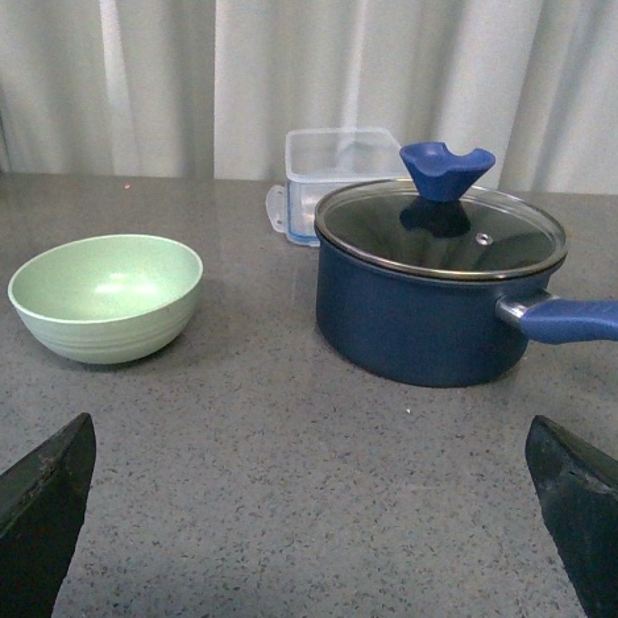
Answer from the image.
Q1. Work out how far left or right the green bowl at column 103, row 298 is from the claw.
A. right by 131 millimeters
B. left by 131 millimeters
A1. B

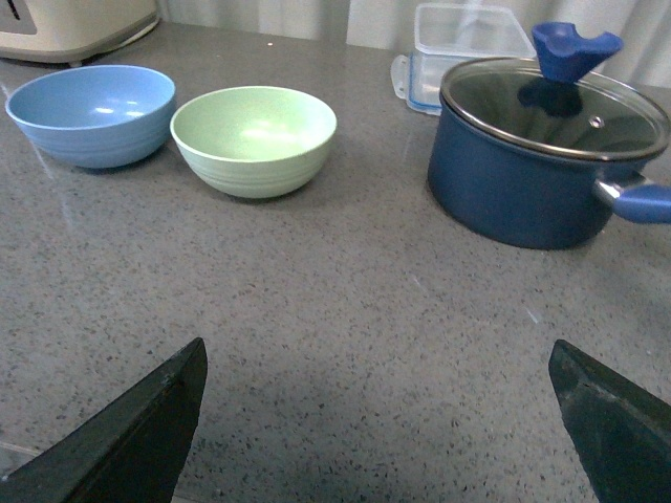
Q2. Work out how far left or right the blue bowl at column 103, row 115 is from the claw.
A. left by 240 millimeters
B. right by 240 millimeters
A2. A

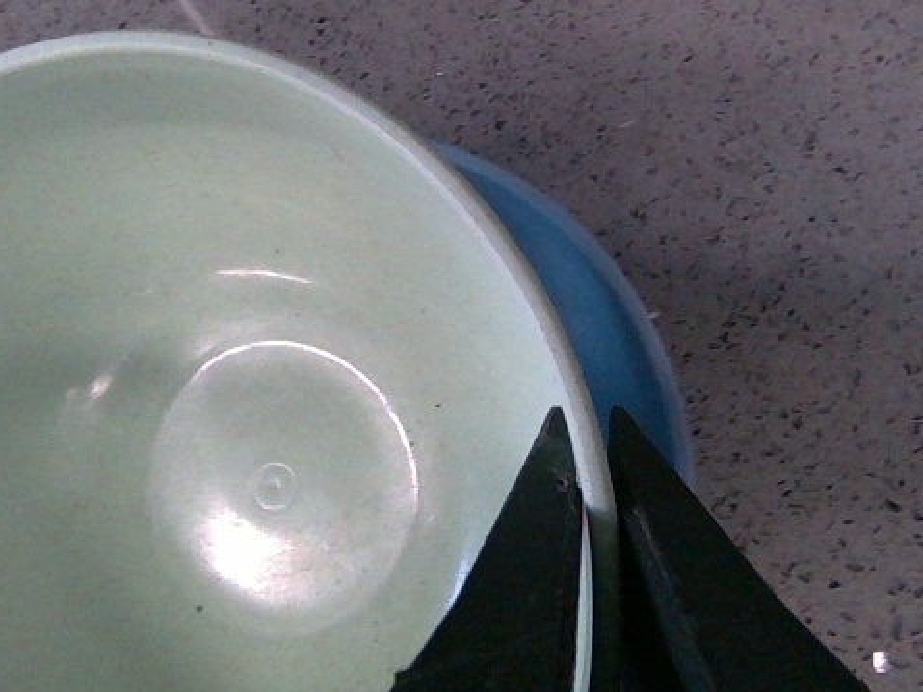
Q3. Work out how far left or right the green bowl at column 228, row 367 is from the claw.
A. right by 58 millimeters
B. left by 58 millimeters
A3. B

